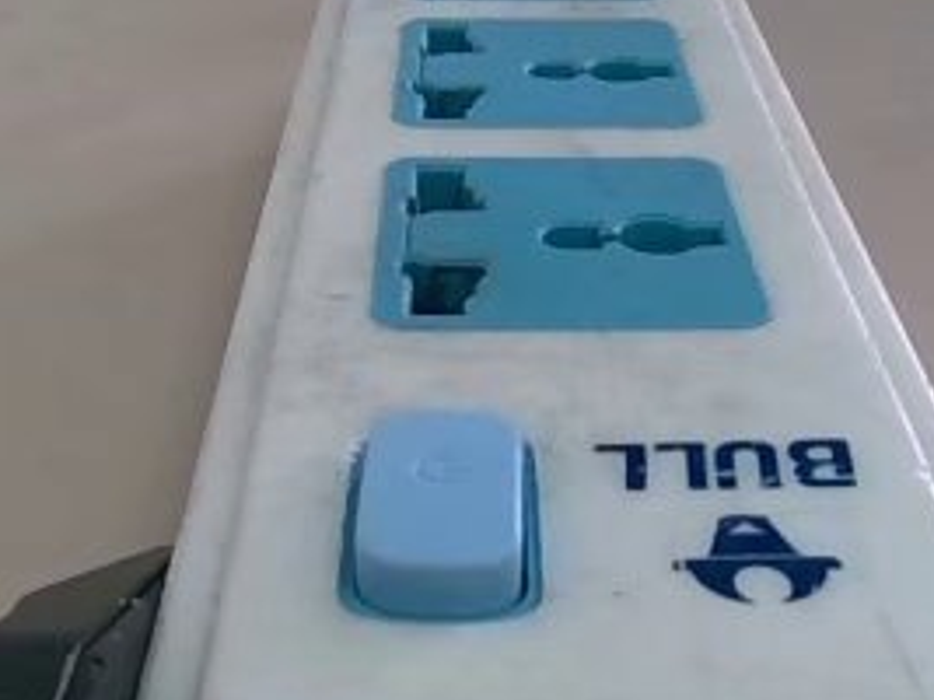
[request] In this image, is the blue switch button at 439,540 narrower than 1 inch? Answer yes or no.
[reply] yes
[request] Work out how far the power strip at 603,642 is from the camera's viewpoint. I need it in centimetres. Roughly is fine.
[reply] It's about 8 centimetres away.
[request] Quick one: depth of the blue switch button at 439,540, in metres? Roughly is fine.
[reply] It's roughly 0.09 metres from the lens.
